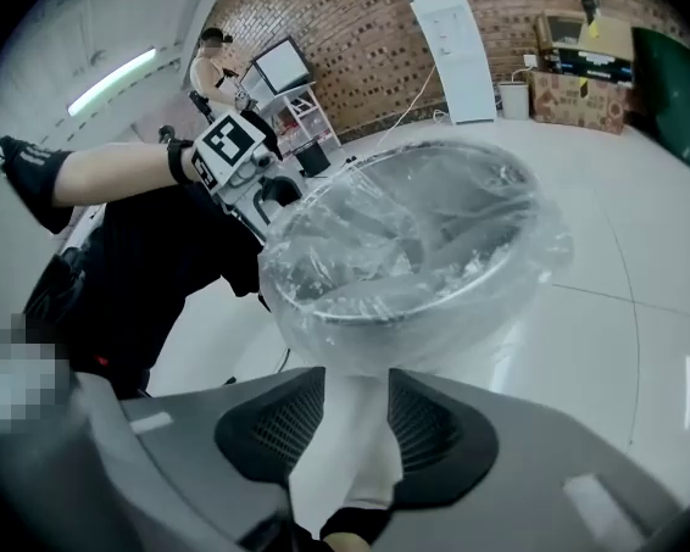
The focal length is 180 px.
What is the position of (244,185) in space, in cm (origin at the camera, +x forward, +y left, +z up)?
(23.0, 14.3, 12.7)

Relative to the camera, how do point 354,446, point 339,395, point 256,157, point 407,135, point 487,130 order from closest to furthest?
point 256,157 → point 354,446 → point 339,395 → point 487,130 → point 407,135

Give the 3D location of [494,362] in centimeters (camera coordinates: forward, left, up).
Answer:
(24.6, -26.1, -15.3)

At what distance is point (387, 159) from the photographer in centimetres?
22.6

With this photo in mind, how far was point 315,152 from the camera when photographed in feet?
4.418

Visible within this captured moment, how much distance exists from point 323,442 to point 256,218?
439 millimetres

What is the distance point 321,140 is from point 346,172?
195.6 cm

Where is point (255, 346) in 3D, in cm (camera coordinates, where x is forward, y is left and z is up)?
(58.9, 31.6, -24.5)

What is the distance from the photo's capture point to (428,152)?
189mm

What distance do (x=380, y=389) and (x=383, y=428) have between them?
2.95 inches

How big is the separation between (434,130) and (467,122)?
0.233 metres

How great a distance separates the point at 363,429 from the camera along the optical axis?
0.290 metres

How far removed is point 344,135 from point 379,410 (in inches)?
91.58

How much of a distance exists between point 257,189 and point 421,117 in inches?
70.47

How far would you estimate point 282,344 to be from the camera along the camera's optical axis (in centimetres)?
53.5

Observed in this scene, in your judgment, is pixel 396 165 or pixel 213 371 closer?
pixel 396 165

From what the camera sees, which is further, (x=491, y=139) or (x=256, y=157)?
(x=491, y=139)

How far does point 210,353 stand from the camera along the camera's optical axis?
72.3 cm

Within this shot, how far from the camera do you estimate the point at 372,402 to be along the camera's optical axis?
315 mm

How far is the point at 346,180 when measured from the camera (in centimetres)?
24.8

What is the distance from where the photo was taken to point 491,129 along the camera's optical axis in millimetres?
687

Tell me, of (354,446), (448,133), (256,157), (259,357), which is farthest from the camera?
(448,133)
